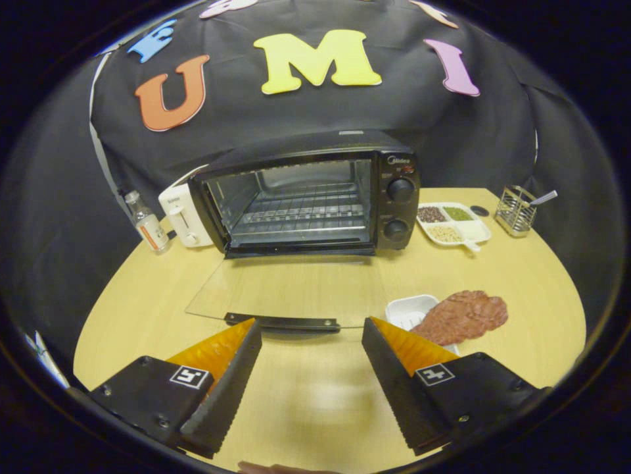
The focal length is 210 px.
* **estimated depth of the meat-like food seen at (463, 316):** 16.5 cm
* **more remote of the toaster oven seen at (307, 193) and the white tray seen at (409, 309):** The toaster oven
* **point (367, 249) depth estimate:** 33.4 cm
